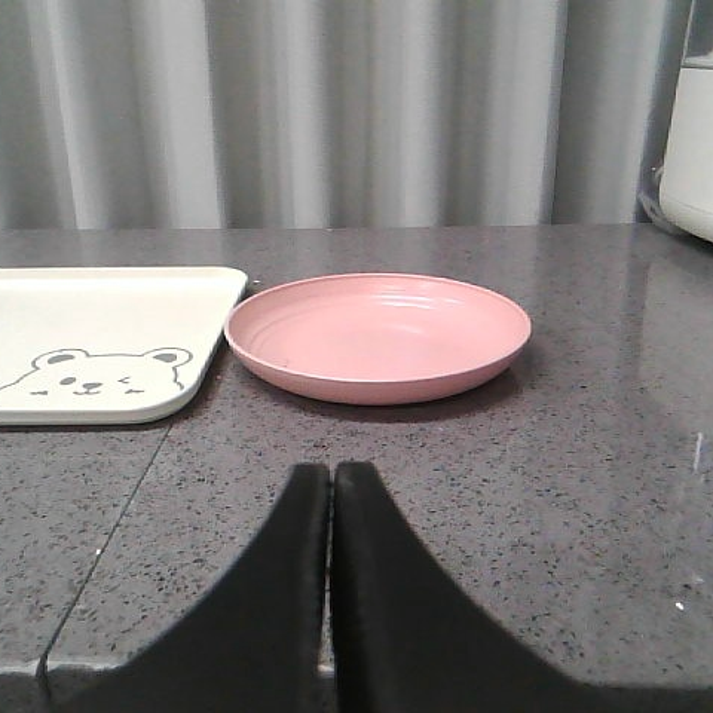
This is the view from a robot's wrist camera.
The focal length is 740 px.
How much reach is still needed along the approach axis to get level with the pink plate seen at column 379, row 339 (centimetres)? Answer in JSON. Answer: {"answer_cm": 36.4}
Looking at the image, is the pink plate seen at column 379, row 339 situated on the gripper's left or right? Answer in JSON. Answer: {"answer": "right"}
